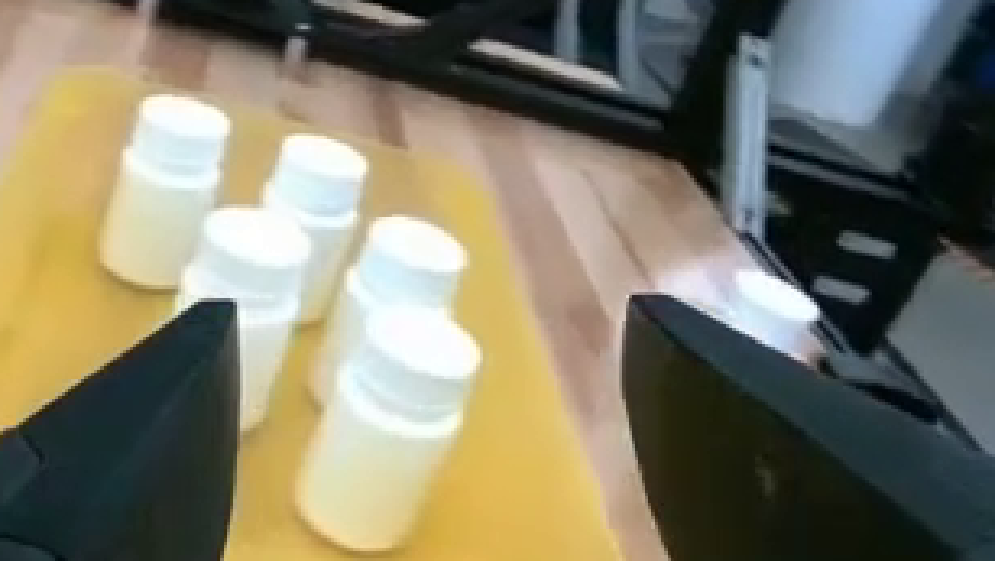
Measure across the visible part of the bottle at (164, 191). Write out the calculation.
Physical size: about 7.7 cm
Opposite edges: (137, 286), (191, 103)
Size in pixels = sqrt((191 - 137)^2 + (286 - 103)^2) = 191 px
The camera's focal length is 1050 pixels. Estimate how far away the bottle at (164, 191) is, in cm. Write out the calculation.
Depth = focal length * physical size / size in pixels = 1050 * 7.7 / 191 = 42.3 cm
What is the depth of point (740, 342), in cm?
9.2
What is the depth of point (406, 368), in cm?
30.2
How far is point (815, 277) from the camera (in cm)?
84.3
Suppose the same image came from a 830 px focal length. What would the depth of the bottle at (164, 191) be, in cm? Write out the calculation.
Depth = focal length * physical size / size in pixels = 830 * 7.7 / 191 = 33.5 cm
